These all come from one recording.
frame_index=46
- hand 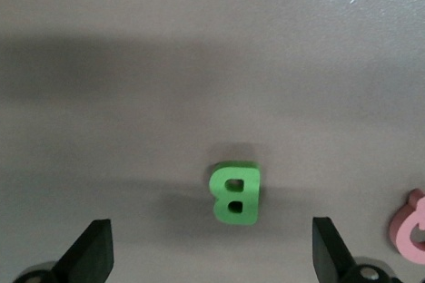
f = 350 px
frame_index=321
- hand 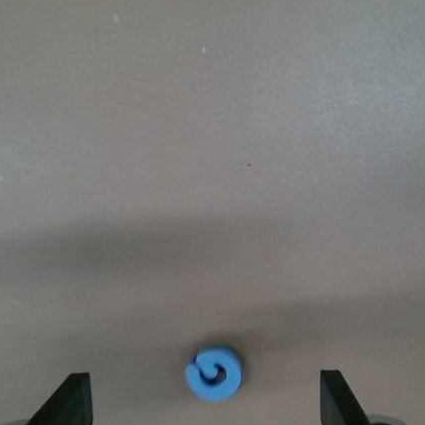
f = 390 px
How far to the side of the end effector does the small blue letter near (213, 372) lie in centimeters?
0.1 cm to the right
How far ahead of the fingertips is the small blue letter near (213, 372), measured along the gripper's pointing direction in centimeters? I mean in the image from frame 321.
6.0 cm
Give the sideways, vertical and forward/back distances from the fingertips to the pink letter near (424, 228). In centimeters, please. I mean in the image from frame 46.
10.7 cm to the right; 0.8 cm down; 1.2 cm forward
